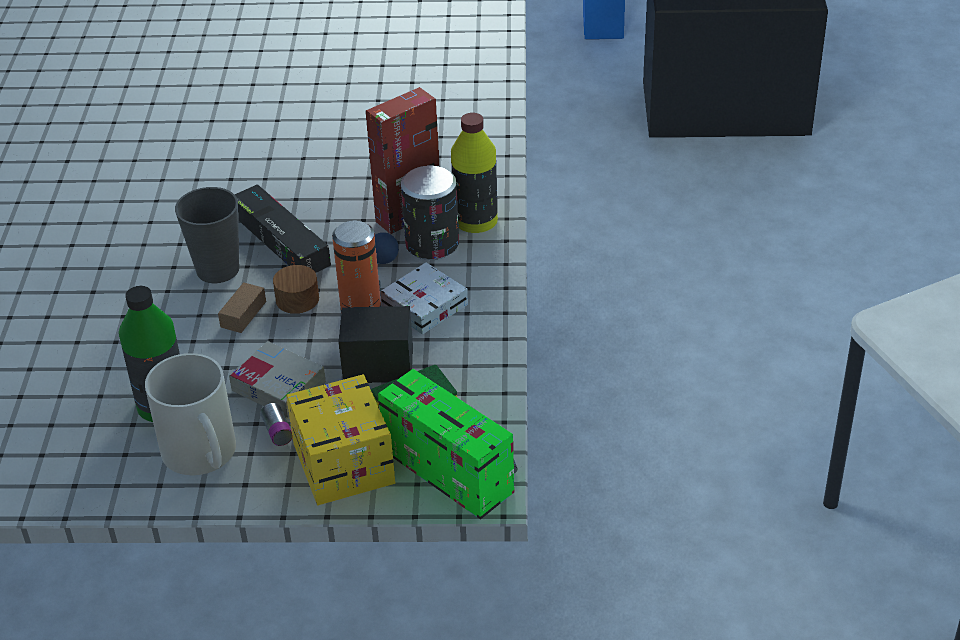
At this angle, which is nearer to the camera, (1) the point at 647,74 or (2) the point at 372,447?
(2) the point at 372,447

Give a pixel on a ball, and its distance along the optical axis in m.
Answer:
(386, 248), 2.120 m

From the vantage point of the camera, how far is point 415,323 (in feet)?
6.681

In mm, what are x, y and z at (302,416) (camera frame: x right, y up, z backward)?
(-204, -111, -1813)

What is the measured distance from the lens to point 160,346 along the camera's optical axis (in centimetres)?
185.8

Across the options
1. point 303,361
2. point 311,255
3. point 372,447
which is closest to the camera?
point 372,447

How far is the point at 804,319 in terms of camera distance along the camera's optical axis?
3407 millimetres

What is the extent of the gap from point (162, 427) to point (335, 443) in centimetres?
20.8

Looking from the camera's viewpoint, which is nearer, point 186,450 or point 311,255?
point 186,450

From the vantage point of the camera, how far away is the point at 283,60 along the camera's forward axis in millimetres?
2547

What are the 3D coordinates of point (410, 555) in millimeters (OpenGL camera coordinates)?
(-129, -438, -2943)

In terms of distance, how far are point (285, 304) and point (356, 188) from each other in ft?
0.924

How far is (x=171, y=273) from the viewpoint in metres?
2.147

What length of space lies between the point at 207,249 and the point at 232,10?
73.2 cm

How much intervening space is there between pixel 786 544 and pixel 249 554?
100.1 centimetres

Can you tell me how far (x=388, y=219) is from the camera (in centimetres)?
218.1

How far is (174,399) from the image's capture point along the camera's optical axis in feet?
6.199

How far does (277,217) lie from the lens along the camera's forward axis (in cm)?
217.5
